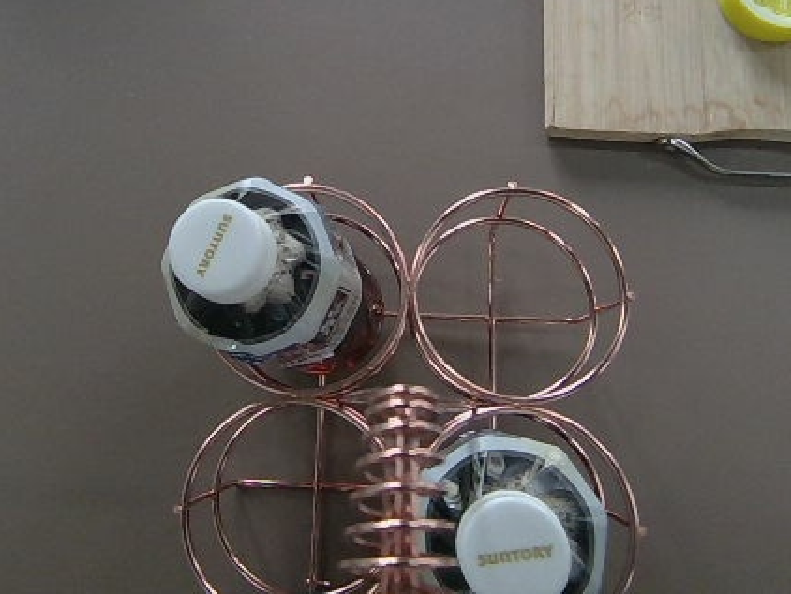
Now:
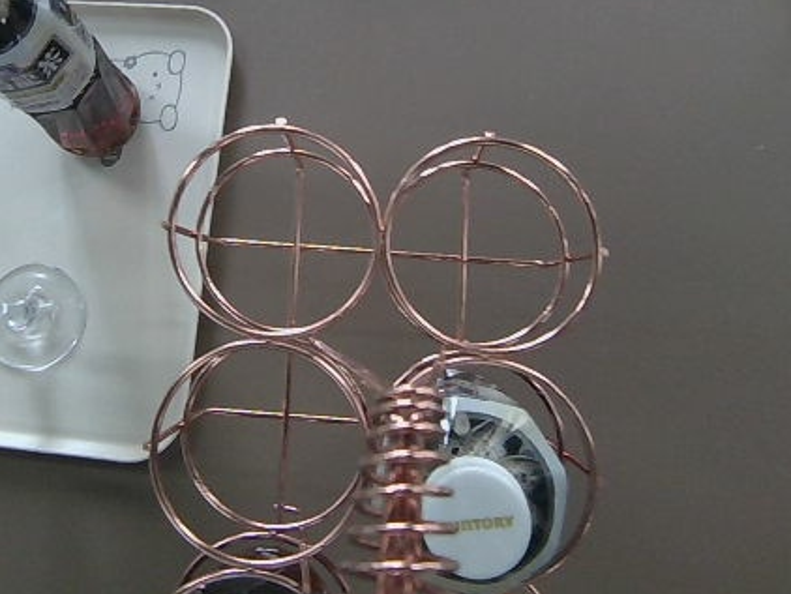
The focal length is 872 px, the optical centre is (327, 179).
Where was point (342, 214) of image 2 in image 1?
[16, 392]
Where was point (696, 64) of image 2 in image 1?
[427, 182]
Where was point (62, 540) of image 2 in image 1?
out of view
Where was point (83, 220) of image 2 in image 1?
out of view
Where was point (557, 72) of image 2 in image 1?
hidden
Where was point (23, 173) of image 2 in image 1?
out of view
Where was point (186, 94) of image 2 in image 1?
out of view
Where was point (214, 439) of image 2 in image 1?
out of view
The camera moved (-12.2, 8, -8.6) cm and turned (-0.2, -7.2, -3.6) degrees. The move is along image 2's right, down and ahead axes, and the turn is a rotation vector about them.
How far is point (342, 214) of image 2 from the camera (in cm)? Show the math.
Match in image 1: (16, 392)
Lens distortion: small
Without the rotation = (16, 392) rotated by (0.2, 7.2, 3.6) degrees = (123, 365)
Shift in x = 123 - 342 = -219 px
Pixels from centre = 123 - 327 = -204 px
Depth = (focal length * move right - pixels from centre * move ahead) / shift = (872 * (-12.2) - (-204) * (-8.6)) / (-219) = (-10638.4 - 1754.4) / (-219) = -12392.8 / (-219) = 56.6 cm
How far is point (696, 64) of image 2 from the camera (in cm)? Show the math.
Match in image 1: (427, 182)
Lens distortion: small
Without the rotation = (427, 182) rotated by (0.2, 7.2, 3.6) degrees = (540, 189)
Shift in x = 540 - 696 = -156 px
Pixels from centre = 540 - 327 = 213 px
Depth = (focal length * move right - pixels from centre * move ahead) / shift = (872 * (-12.2) - 213 * (-8.6)) / (-156) = (-10638.4 - (-1831.8)) / (-156) = -8806.6 / (-156) = 56.5 cm
